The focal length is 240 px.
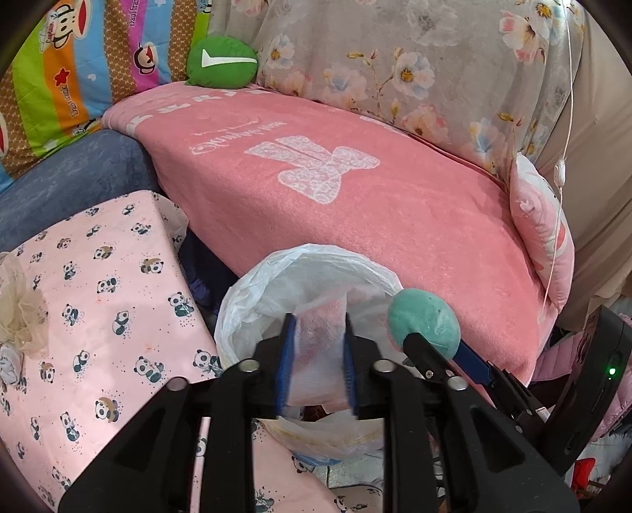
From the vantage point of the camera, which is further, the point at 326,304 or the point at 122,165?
the point at 122,165

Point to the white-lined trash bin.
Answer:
(277, 285)

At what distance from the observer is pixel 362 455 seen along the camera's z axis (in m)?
0.182

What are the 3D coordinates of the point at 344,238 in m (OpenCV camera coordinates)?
(0.039, -0.025, 0.341)

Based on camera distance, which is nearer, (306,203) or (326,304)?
(326,304)

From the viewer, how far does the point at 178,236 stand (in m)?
0.527

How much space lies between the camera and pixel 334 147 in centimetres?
53.5

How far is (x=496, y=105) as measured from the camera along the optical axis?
1.726 ft

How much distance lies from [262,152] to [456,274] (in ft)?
1.358

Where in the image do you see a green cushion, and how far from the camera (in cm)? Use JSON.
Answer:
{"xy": [221, 61], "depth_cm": 77.7}

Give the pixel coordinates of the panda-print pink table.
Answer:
[98, 295]

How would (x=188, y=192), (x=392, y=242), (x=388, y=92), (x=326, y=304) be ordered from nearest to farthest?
(x=326, y=304) → (x=392, y=242) → (x=188, y=192) → (x=388, y=92)

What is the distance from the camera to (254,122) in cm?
57.5

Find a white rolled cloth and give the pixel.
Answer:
(10, 365)

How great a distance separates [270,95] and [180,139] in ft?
1.862

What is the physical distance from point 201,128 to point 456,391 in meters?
0.648

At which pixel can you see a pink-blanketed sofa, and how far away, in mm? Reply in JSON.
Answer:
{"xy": [354, 197], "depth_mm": 407}

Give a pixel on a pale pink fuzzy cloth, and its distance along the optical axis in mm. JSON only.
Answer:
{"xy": [318, 346], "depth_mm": 113}

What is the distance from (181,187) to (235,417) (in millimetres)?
561

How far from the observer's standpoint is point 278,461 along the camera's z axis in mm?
163

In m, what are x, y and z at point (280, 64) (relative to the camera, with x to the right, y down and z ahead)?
(-0.160, -0.842, 0.811)

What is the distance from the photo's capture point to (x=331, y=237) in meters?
0.346

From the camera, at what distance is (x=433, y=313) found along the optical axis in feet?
0.542
